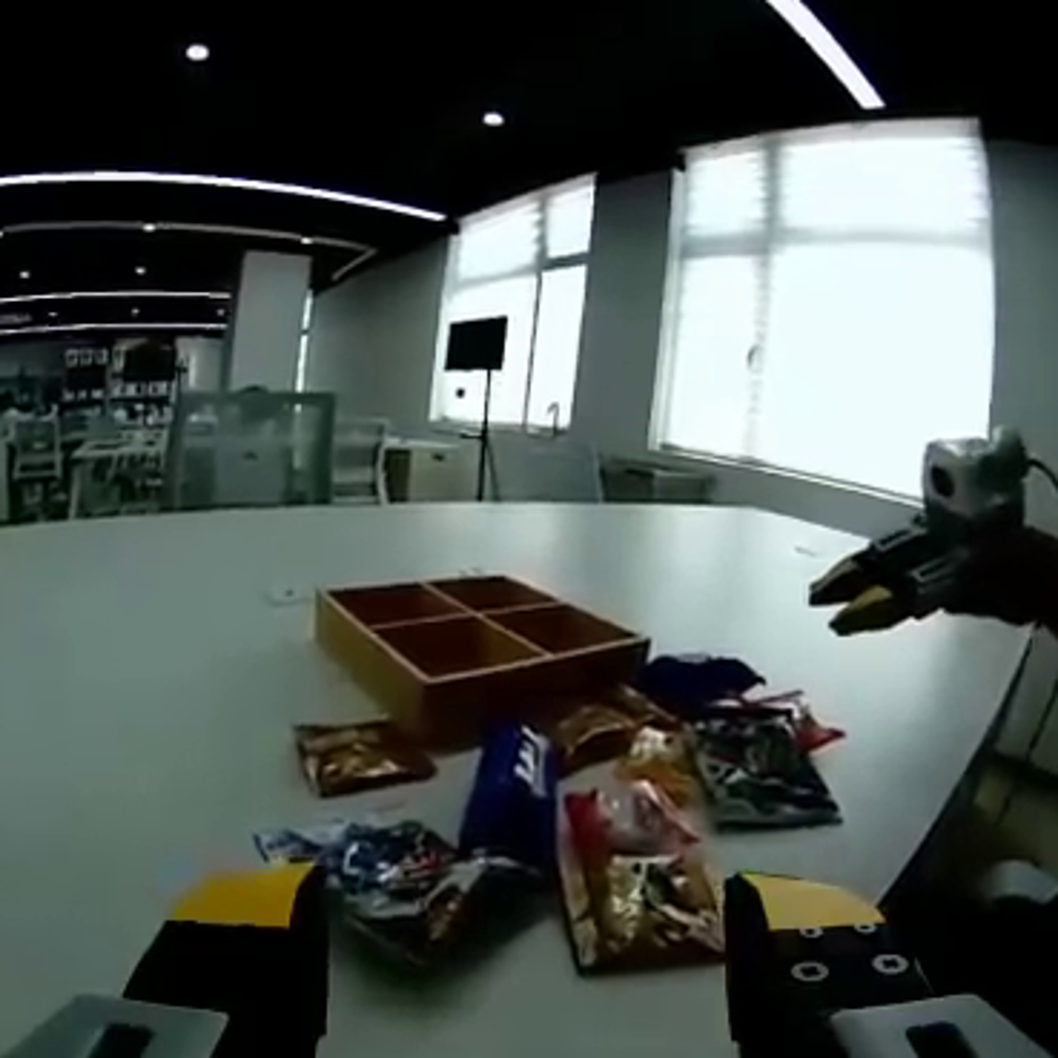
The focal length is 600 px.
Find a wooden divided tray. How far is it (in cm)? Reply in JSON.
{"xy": [468, 629], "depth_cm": 48.8}
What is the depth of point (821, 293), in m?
2.24
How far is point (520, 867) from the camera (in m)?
0.23
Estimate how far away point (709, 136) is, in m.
2.41
